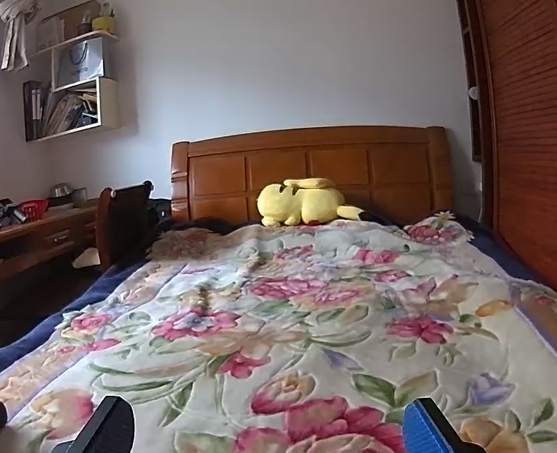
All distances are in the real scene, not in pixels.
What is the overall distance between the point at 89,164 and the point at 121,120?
0.331 meters

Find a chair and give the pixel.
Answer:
(125, 220)

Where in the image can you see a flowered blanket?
(325, 374)

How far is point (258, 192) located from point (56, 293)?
1.093 meters

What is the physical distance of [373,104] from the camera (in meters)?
2.116

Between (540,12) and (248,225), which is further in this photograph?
(248,225)

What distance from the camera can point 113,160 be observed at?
2260mm

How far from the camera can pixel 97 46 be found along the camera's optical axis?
1.973 metres

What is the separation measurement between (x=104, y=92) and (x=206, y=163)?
0.712m

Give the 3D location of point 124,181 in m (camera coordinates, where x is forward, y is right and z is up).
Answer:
(2.275, -0.889, 0.284)

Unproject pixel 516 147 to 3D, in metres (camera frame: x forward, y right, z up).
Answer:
(1.421, 0.939, 0.349)

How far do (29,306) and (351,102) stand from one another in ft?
6.054

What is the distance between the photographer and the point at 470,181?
2112mm

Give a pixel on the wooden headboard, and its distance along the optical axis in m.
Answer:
(312, 160), 2.099 m

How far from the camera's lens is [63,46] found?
1.971 m

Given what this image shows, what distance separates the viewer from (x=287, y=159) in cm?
210.9

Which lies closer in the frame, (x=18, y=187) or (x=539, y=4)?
(x=539, y=4)

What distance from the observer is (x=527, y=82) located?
4.132ft

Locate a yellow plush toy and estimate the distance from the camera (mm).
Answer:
(304,203), 1842 mm

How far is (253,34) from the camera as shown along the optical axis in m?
2.108

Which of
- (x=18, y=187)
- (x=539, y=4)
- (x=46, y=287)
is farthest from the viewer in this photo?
(x=18, y=187)
